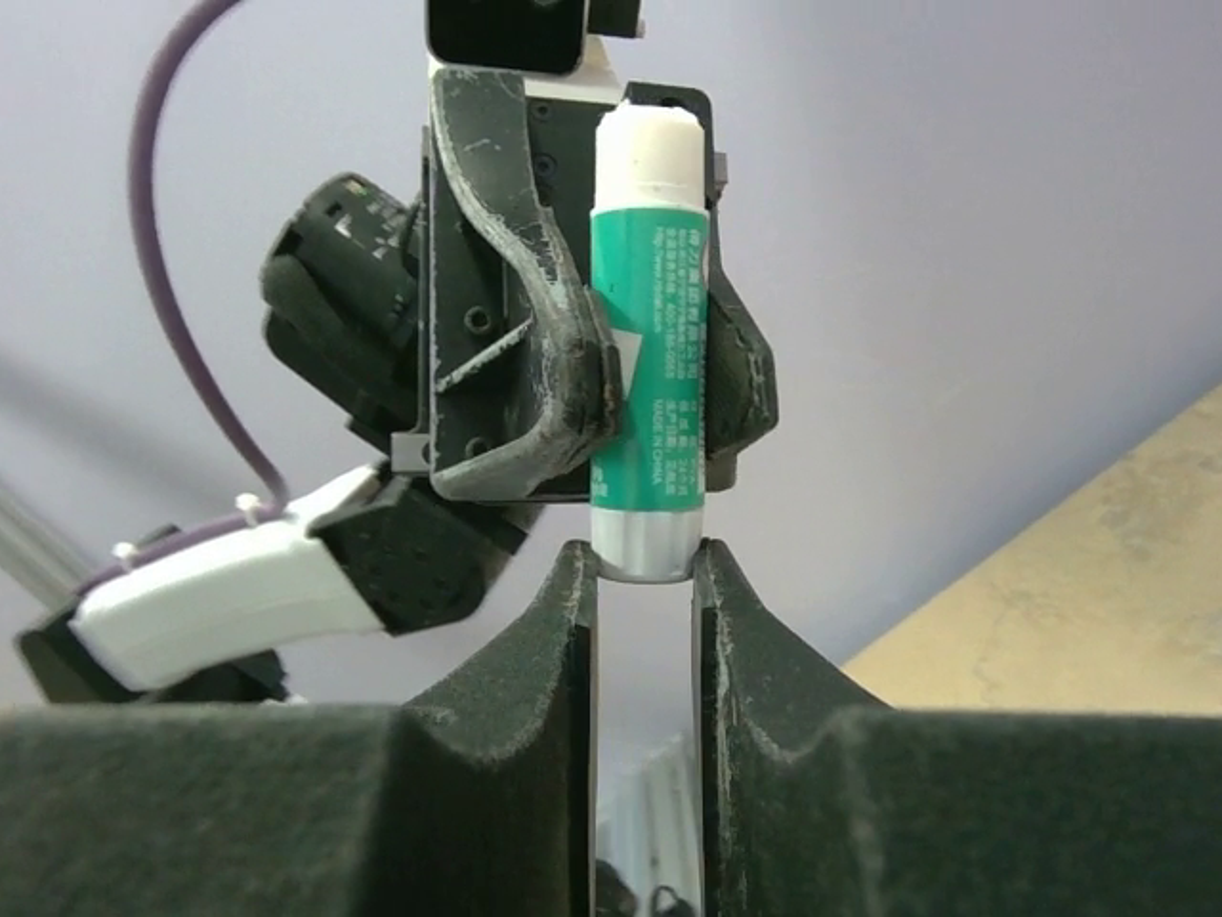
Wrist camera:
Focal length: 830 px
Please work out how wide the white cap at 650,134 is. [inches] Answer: roughly 0.7 inches
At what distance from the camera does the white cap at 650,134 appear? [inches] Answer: roughly 5.2 inches
